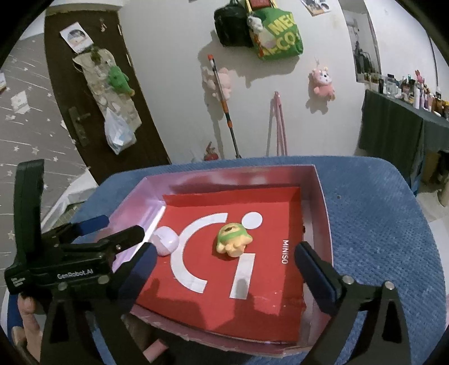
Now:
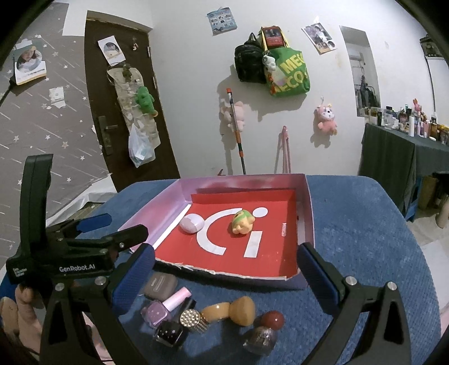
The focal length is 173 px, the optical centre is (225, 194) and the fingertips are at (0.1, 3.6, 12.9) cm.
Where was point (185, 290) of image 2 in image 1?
[160, 343]
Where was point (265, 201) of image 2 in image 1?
[259, 203]
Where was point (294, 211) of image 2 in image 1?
[299, 220]
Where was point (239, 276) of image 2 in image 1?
[220, 347]
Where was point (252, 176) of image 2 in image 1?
[241, 168]
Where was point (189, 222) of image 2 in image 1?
[158, 242]
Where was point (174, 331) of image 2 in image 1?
out of view
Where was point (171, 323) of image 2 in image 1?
out of view
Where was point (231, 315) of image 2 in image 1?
out of view
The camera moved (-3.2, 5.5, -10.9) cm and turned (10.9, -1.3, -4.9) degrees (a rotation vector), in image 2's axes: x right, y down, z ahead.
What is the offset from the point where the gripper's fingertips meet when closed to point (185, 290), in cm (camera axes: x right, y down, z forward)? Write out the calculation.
In image 1: (160, 343)
Lens distortion: too large to triangulate
Estimated depth ~ 21.0 cm
Right of the camera ~ -5.6 cm
Down from the camera ~ 13.3 cm
From the fingertips = (right, down, depth) - fingertips = (-5.6, 13.3, 21.0) - (0.1, 3.6, 12.9) = (-5.7, 9.7, 8.1) cm
If I closed now, would that point be between the fingertips? no
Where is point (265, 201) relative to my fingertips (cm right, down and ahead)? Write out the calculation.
In image 1: (259, 203)
Lens distortion: small
Without the rotation = (259, 203) rotated by (-10.9, 1.3, 4.9) degrees = (262, 240)
Shift in y = 240 - 201 = 39 px
Pixels from centre = 240 - 194 = 46 px
Depth = (focal length * move down - pixels from centre * move ahead) / shift = (173 * 5.5 - 46 * (-10.9)) / 39 = (951.5 - (-501.4)) / 39 = 1452.9 / 39 = 37.3 cm
Right of the camera ~ 8.9 cm
Down from the camera ~ 1.5 cm
From the fingertips = (right, down, depth) - fingertips = (8.9, 1.5, 37.3) - (0.1, 3.6, 12.9) = (8.8, -2.1, 24.4) cm
If I closed now, would that point be between the fingertips? no
